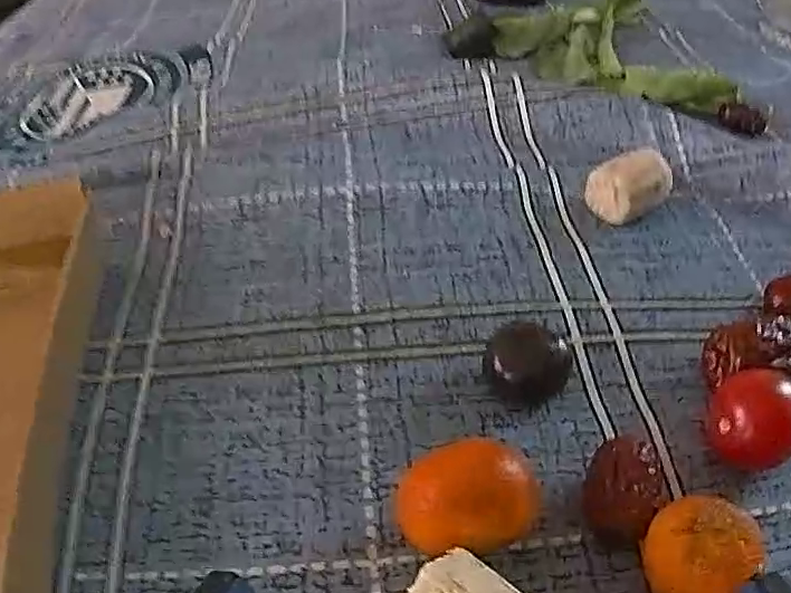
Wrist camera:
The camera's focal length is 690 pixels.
Looking from the camera, should the label 'the red tomato at pixel (756, 419) is on the left of the dark round fruit at pixel (527, 363)' be rejected? yes
Going sideways from the left border of the picture to the dark round fruit at pixel (527, 363), would the path cross the red tomato at pixel (756, 419)'s horizontal position? no
